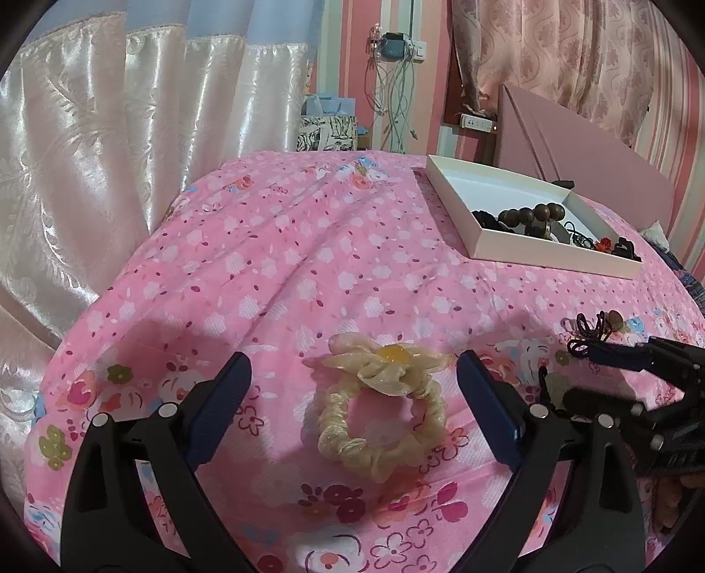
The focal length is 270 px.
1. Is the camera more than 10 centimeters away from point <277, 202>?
Yep.
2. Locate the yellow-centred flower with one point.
<378, 409>
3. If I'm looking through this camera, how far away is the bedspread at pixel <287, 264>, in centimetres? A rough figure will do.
21 centimeters.
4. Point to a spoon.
Can't see any spoon.
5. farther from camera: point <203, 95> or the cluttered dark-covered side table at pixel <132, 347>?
Not found.
